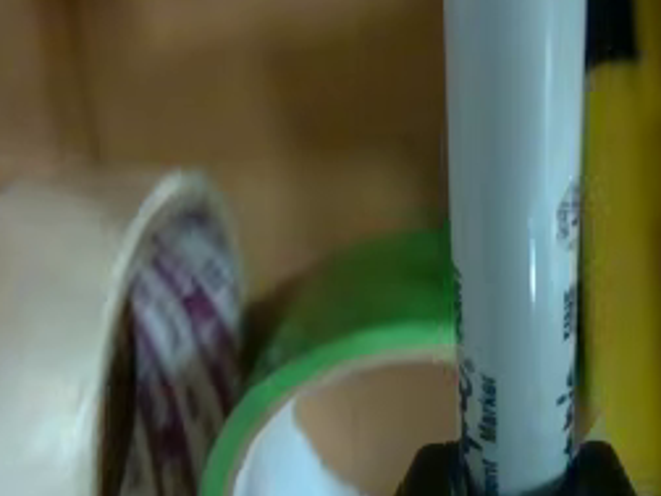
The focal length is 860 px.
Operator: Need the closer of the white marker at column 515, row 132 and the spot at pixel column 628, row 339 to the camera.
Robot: the white marker at column 515, row 132
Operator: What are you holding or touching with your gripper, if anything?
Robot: The gripper is holding a white marker between its black fingertips.
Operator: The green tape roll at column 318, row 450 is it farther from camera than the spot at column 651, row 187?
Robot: yes
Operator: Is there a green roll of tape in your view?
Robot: Yes, there is a green roll of tape near the bottom of the view.
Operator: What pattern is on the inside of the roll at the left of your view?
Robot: Purple and white diagonal stripes or printing
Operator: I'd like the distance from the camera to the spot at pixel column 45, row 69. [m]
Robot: 0.199 m
